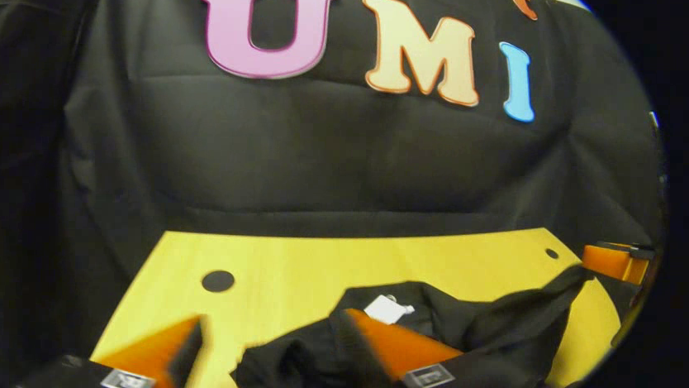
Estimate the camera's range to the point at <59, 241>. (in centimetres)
29.7
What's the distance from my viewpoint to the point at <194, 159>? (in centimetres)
48.7
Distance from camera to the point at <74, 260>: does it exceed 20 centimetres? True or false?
true
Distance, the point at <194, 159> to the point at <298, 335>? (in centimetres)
45.0
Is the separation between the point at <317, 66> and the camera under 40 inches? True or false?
true
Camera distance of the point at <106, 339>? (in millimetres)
156
